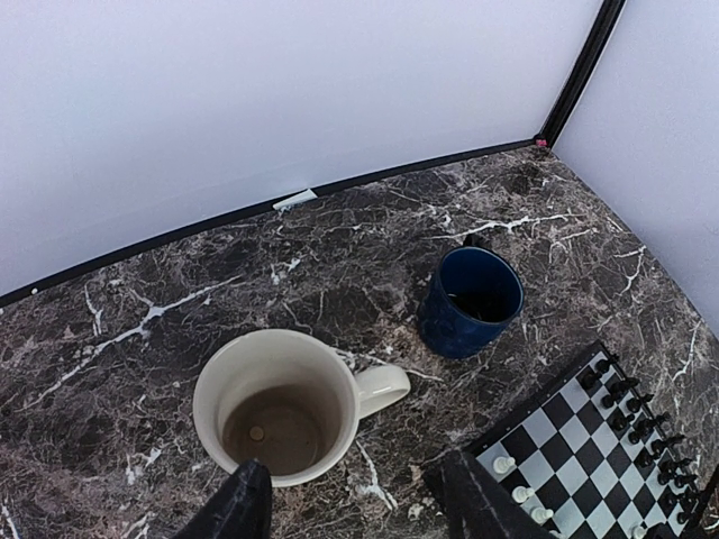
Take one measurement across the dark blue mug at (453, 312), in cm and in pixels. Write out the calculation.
Actual size ≈ 11.4 cm
Edges: (424, 342), (504, 262)
Size in the image = √((504 - 424)² + (342 - 262)²) = 113 px
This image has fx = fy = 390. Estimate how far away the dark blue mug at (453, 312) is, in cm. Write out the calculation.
Depth = focal length · actual size / size in the image = 390 · 11.4 / 113 = 39.3 cm
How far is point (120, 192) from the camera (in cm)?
36.6
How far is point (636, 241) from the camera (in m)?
0.563
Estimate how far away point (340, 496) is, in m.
0.290
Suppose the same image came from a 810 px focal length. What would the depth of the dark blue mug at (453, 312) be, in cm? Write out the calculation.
Depth = focal length · actual size / size in the image = 810 · 11.4 / 113 = 81.7 cm
